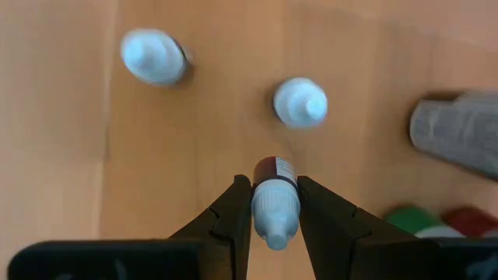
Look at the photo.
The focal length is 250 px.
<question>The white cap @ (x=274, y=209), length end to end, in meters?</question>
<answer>about 0.025 meters</answer>
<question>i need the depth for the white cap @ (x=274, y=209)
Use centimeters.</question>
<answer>about 8.7 centimeters</answer>
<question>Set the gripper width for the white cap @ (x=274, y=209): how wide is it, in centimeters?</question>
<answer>about 1.5 centimeters</answer>
